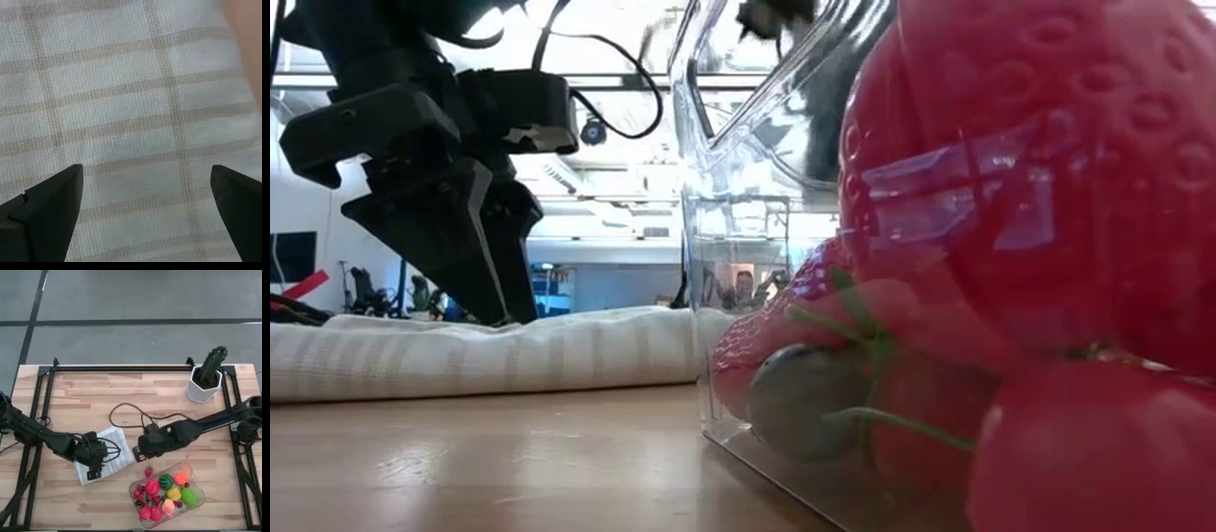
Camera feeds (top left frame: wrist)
Input: Does the end effector have to travel left to line up with the checked cloth located at column 88, row 95?
Output: yes
Input: Project the fingertip-to-checked cloth located at column 88, row 95 vector onto the approach axis: how long is it? (in millimetres) Number only.
Output: 23
